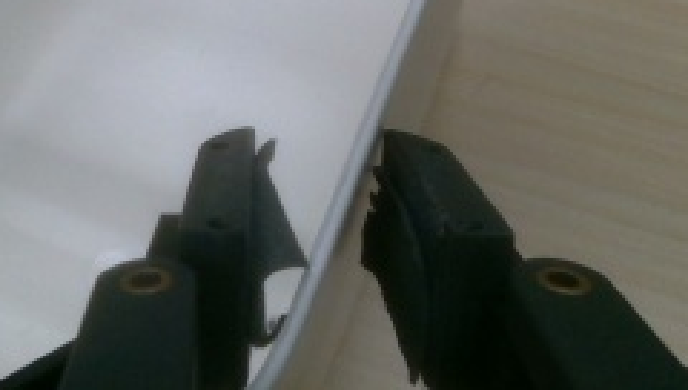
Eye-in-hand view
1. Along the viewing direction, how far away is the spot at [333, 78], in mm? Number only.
260
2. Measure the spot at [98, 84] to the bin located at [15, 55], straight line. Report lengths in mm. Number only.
39
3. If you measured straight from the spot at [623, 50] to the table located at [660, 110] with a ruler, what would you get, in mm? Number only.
30
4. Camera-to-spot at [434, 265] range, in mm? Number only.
77
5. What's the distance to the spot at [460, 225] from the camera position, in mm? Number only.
77
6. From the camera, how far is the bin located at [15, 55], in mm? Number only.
251
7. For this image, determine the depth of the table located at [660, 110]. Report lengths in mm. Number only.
262
